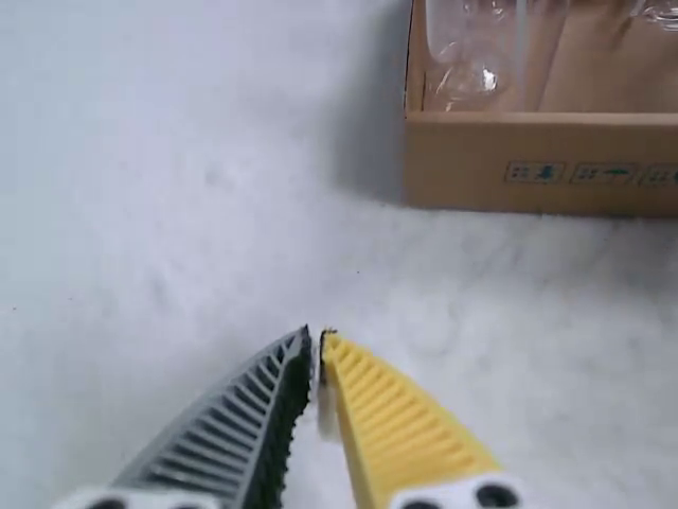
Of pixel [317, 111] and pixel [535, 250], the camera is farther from pixel [317, 111].
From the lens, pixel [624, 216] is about 17.4 centimetres away.
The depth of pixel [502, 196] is 17.2 centimetres.
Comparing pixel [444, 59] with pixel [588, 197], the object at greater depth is pixel [444, 59].
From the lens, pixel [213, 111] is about 23.6 centimetres away.
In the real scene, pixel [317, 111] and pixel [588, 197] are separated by 12.2 centimetres, point to point.
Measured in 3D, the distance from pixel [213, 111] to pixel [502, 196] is 14.5 centimetres.
